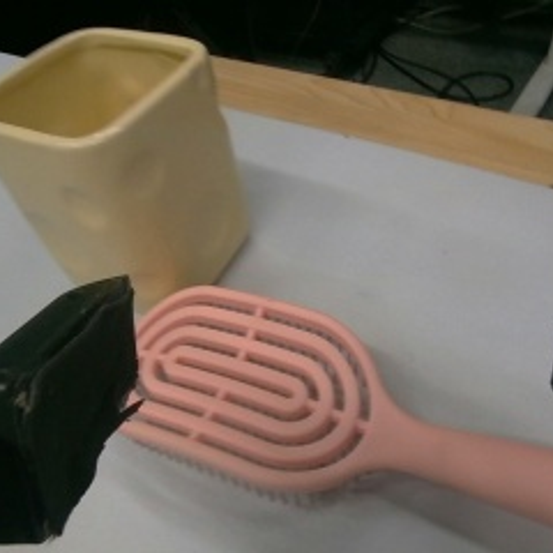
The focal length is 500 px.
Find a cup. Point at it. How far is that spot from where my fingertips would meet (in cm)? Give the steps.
Where the fingertips would meet: at (333, 305), depth ≈ 11.2 cm
Cup: at (114, 150), depth ≈ 17.7 cm
Ahead = object depth - fingertip depth = 17.7 - 11.2 = 6.5 cm
Right of the fingertips ≈ -7.3 cm
Down from the fingertips ≈ -5.1 cm
Total distance = √(ahead² + right² + down²) = √(6.5² + (-7.3)² + (-5.1)²) = 11.0 cm
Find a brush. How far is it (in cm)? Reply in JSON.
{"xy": [268, 381], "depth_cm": 19.2}
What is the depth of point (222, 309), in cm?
21.4
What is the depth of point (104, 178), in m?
0.182
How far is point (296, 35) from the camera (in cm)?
148.8
